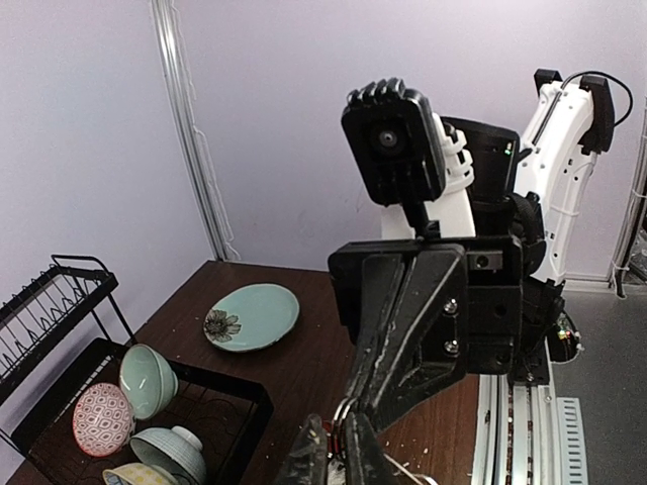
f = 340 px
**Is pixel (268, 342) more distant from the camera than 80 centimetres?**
No

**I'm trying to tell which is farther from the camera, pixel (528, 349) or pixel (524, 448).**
Pixel (528, 349)

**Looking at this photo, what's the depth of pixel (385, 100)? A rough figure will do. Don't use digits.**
Twelve centimetres

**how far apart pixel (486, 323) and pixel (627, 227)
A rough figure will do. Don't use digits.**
Sixty-five centimetres

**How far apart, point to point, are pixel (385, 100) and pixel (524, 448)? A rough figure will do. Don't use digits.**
Forty-six centimetres

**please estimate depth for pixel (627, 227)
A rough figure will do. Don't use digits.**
Fifty-two centimetres

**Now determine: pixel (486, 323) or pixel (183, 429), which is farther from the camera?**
Pixel (183, 429)

